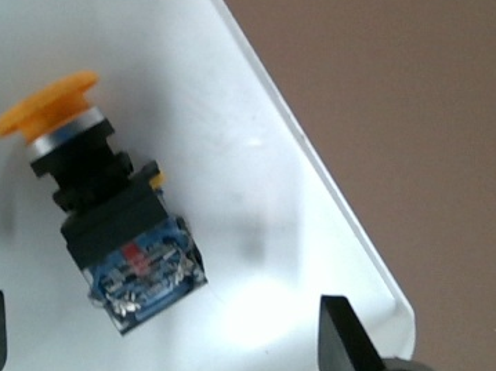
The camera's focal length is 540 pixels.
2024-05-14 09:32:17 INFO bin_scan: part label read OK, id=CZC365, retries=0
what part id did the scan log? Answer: The scan logged part id CZC365.
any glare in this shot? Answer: Yes, there's a bright reflection on the tray floor near the bottom.
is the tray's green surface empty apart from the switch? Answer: The tray is white, not green
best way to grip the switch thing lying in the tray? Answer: By the black body, avoiding the exposed terminals
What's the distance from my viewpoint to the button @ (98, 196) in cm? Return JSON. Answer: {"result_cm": 17.0}
